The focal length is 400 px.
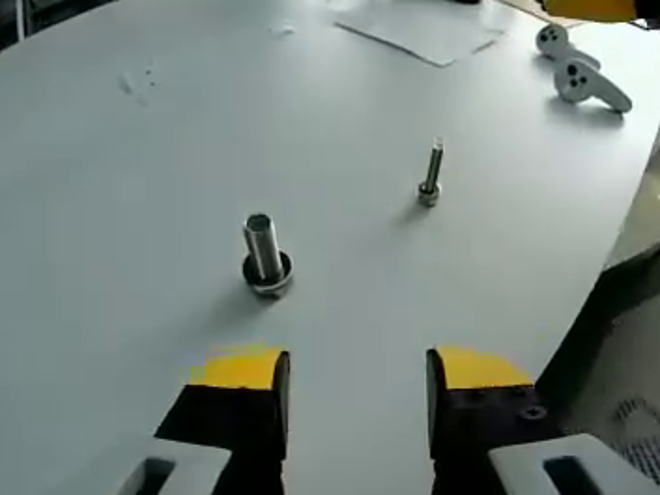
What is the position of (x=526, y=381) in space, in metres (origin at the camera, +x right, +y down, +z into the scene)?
(0.048, 0.036, 0.088)

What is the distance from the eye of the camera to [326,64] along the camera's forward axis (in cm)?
51.7

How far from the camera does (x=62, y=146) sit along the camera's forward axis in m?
0.410

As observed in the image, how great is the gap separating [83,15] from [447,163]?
3.303ft

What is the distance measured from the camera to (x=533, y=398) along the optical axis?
0.081 metres

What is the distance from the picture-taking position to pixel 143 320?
0.909 feet

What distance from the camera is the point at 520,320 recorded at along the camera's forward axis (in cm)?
27.4

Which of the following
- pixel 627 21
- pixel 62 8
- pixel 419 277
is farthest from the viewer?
pixel 62 8

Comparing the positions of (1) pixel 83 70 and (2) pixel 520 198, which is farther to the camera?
(1) pixel 83 70

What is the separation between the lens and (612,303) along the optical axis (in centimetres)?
28.7

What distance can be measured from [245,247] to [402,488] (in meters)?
0.217

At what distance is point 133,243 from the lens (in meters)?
0.321

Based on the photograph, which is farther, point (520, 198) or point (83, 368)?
point (520, 198)

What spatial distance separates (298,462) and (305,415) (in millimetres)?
32

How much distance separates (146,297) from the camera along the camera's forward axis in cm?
28.9

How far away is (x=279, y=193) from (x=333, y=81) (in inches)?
8.50

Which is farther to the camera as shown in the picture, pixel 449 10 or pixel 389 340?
pixel 449 10

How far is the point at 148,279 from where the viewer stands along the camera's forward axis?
11.77 inches

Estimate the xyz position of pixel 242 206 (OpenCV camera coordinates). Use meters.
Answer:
(-0.079, -0.035, 0.348)

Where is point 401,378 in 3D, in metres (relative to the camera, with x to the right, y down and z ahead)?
(0.046, 0.089, 0.253)

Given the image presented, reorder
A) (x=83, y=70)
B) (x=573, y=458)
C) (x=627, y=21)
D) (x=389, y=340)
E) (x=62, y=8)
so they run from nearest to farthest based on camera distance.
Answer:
(x=573, y=458) < (x=627, y=21) < (x=389, y=340) < (x=83, y=70) < (x=62, y=8)

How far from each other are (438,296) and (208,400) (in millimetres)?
232

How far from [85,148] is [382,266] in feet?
1.227
